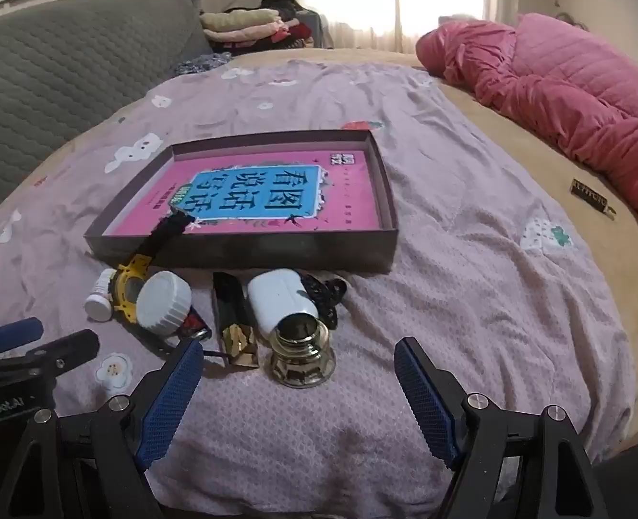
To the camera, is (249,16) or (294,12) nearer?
(249,16)

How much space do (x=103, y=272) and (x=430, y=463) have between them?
305 millimetres

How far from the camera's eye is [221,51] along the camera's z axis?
1556 millimetres

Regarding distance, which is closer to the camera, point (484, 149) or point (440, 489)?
point (440, 489)

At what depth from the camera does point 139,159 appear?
0.44 meters

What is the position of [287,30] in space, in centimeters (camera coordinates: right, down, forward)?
(-18.8, -156.3, 156.9)

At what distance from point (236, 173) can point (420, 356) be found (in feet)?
1.09

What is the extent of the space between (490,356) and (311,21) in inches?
111.68

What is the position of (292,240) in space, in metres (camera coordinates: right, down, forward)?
(-0.020, -0.014, 0.222)

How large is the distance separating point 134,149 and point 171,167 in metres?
0.18

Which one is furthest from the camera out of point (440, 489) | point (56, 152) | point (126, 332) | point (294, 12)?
point (294, 12)

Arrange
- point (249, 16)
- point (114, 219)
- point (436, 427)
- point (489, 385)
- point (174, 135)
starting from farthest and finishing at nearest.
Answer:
point (249, 16) > point (174, 135) > point (114, 219) > point (489, 385) > point (436, 427)

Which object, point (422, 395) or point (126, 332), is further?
point (126, 332)

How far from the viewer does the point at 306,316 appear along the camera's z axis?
18.2 centimetres

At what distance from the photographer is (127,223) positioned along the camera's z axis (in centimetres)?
29.4

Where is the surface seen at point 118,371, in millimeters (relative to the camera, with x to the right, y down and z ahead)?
(-148, 84, 173)

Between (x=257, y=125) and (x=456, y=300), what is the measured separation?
17.98 inches

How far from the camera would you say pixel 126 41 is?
78.7 cm

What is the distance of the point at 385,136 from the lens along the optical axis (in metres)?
0.44

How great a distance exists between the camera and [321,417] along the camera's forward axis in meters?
0.16

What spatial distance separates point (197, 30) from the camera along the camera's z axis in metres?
1.30

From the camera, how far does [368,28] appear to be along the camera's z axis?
212.6cm

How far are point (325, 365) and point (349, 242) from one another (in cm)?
9.3
